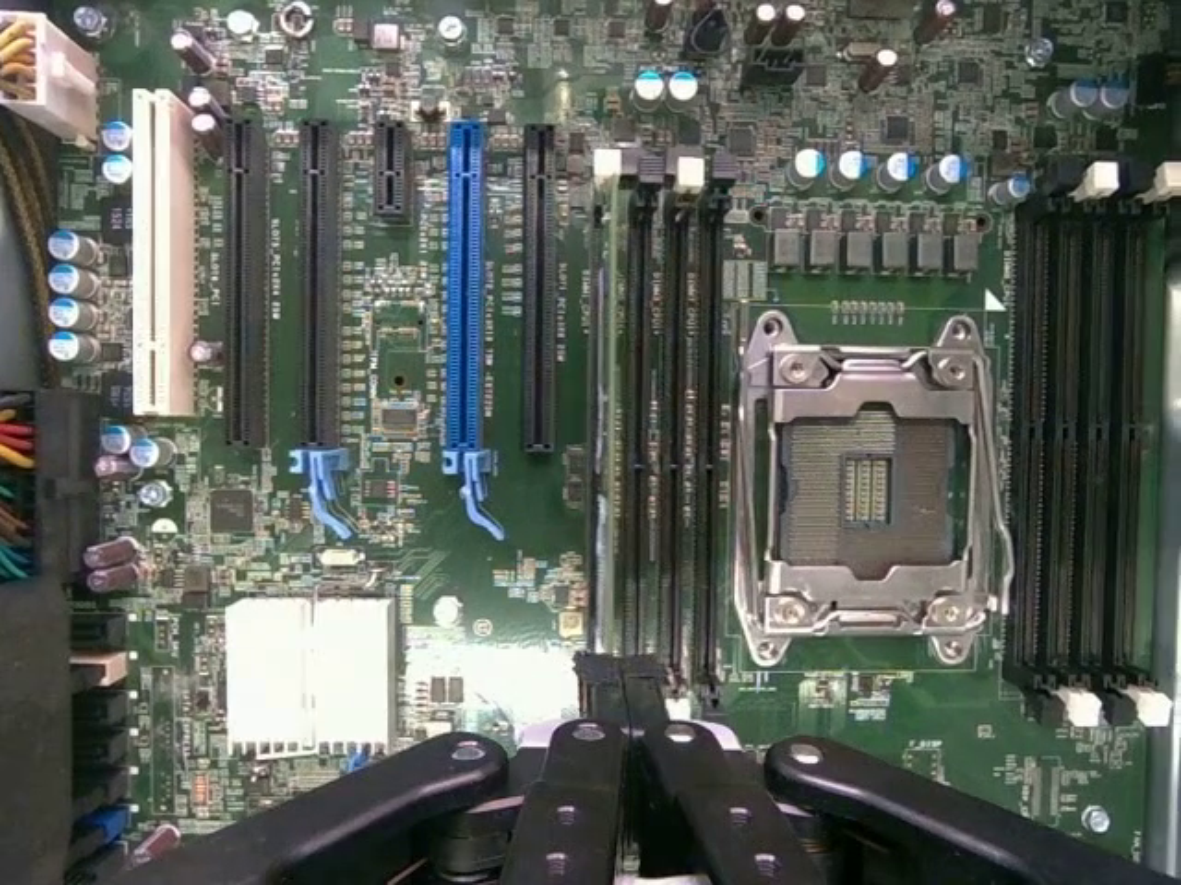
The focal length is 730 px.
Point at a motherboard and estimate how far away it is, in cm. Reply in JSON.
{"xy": [707, 336], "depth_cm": 20.8}
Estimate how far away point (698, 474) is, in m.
0.209
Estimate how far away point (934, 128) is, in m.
0.211
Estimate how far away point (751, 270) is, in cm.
21.0
